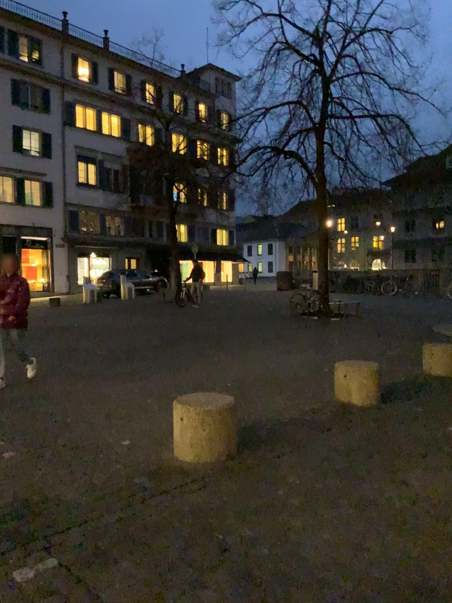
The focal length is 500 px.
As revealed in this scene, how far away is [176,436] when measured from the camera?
3707 millimetres

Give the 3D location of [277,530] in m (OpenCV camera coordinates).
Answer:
(0.28, 1.26, 2.69)

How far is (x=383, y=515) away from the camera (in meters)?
2.86

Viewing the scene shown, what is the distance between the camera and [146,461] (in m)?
3.62

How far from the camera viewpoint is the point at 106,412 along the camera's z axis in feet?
15.8

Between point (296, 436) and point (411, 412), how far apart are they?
1.41 m

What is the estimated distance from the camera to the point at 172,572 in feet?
7.52

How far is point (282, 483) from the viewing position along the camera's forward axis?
3293mm

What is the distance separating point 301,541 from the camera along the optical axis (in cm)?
257

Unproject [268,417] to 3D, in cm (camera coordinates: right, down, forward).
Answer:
(41, 117, 478)

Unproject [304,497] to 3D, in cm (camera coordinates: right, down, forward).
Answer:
(49, 125, 309)

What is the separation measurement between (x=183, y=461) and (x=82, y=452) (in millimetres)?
799

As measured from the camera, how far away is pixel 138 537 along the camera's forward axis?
2594 mm

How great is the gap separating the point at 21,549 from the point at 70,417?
2228 mm

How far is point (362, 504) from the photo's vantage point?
3.00m
